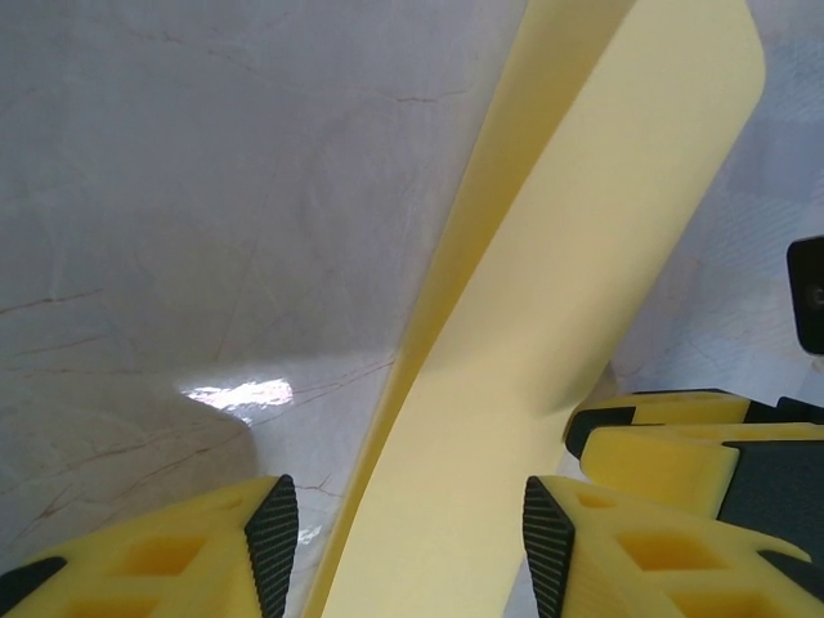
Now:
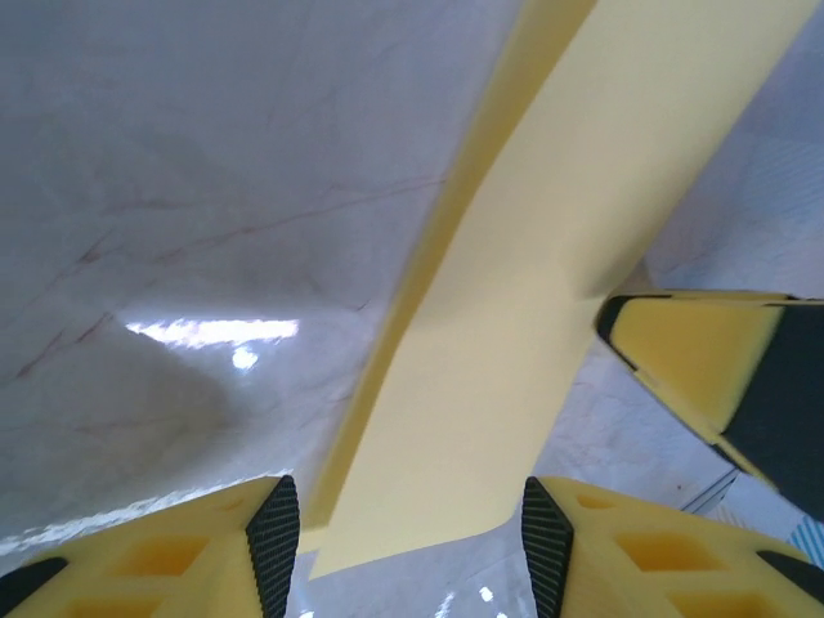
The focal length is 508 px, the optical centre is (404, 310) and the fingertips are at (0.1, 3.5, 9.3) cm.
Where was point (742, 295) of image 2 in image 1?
[707, 403]
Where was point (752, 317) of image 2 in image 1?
[712, 456]
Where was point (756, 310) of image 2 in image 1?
[715, 450]
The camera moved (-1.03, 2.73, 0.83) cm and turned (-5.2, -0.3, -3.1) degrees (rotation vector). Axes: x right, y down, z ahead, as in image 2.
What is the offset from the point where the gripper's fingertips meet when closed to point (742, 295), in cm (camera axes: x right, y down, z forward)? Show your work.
In image 1: (707, 403)
Lens distortion: small
Corrected for the turn = (707, 403) rotated by (5.2, 0.3, 3.1) degrees = (702, 372)
Disparity in y = 372 − 295 = 77 px
Pixels from centre = 372 − 310 = 62 px
Depth = (focal length × move down − pixels from centre × move ahead) / disparity = (508 × 2.73 − 62 × 0.83) / 77 = (1386.84 − 51.46) / 77 = 1335.38 / 77 = 17.3 cm
Right of the camera = (x − centre x) × depth / focal length = (742 − 404) × 17.3 / 508 = 11.5 cm
Down from the camera = (y − centre y) × depth / focal length = (295 − 310) × 17.3 / 508 = -0.5 cm
From the fingertips = (right, down, depth) − fingertips = (11.5, -0.5, 17.3) − (0.1, 3.5, 9.3) = (11.4, -4.0, 8.0) cm
Between the fingers? no
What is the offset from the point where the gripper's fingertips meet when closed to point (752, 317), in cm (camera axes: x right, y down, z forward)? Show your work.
In image 1: (712, 456)
Lens distortion: small
Corrected for the turn = (712, 456) rotated by (5.2, 0.3, 3.1) degrees = (702, 424)
Disparity in y = 424 − 317 = 107 px
Pixels from centre = 424 − 310 = 114 px
Depth = (focal length × move down − pixels from centre × move ahead) / disparity = (508 × 2.73 − 114 × 0.83) / 107 = (1386.84 − 94.62) / 107 = 1292.22 / 107 = 12.1 cm
Right of the camera = (x − centre x) × depth / focal length = (752 − 404) × 12.1 / 508 = 8.3 cm
Down from the camera = (y − centre y) × depth / focal length = (317 − 310) × 12.1 / 508 = 0.2 cm
From the fingertips = (right, down, depth) − fingertips = (8.3, 0.2, 12.1) − (0.1, 3.5, 9.3) = (8.2, -3.3, 2.8) cm
Between the fingers? no
